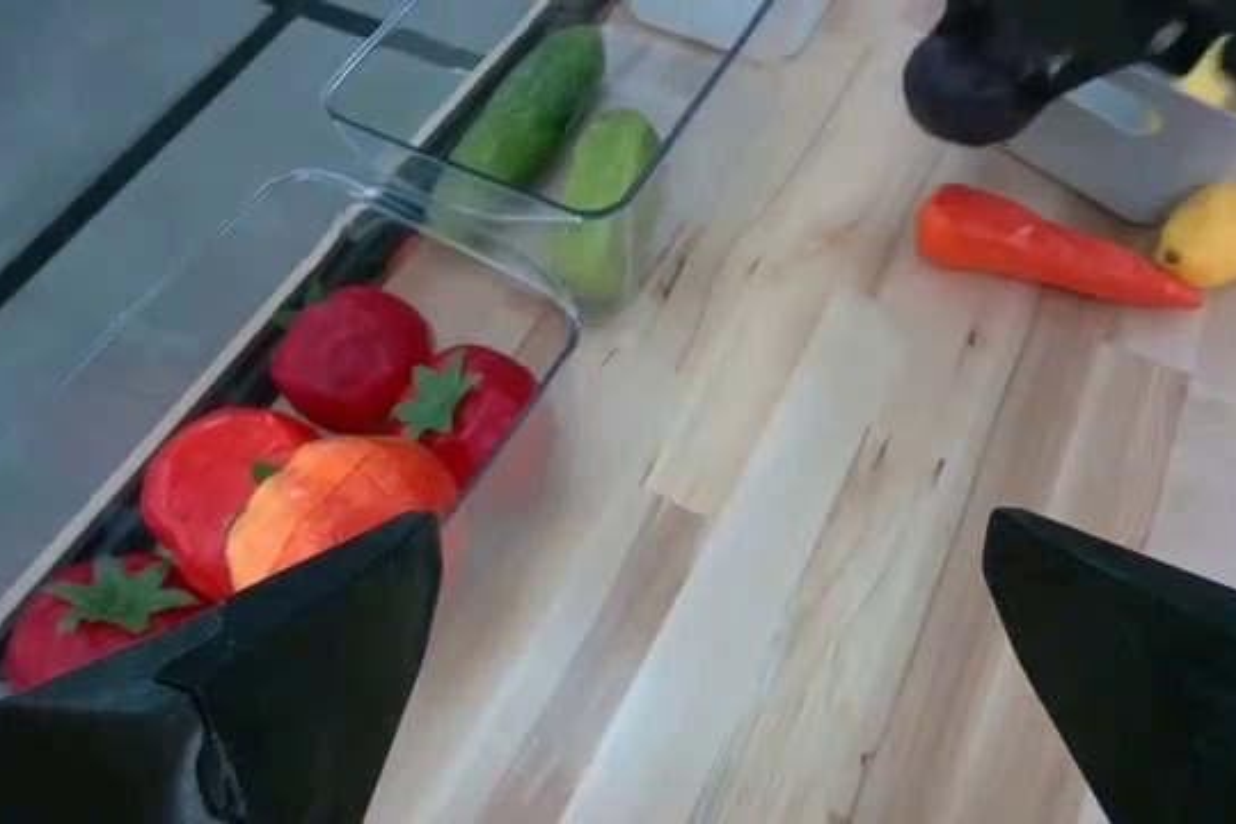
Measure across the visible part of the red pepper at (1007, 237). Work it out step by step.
True size ≈ 12.5 cm
Edge pixels: (919, 219), (1166, 270)
Size in pixels = √((1166 - 919)² + (270 - 219)²) = 252 px
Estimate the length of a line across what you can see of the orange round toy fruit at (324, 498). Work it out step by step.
True size ≈ 7.0 cm
Edge pixels: (229, 532), (438, 459)
Size in pixels = √((438 - 229)² + (532 - 459)²) = 221 px
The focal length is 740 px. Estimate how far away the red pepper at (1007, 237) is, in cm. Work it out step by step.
Distance from the camera = focal length × true size / size in pixels = 740 × 12.5 / 252 = 36.7 cm
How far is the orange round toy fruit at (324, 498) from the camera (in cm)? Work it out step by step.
Distance from the camera = focal length × true size / size in pixels = 740 × 7.0 / 221 = 23.4 cm
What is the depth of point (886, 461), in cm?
35.0
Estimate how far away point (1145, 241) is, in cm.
39.8
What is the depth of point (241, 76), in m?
1.815
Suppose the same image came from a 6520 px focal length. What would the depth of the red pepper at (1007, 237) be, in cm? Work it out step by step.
Distance from the camera = focal length × true size / size in pixels = 6520 × 12.5 / 252 = 323.4 cm
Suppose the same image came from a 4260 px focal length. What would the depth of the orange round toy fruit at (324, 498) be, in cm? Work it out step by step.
Distance from the camera = focal length × true size / size in pixels = 4260 × 7.0 / 221 = 134.9 cm
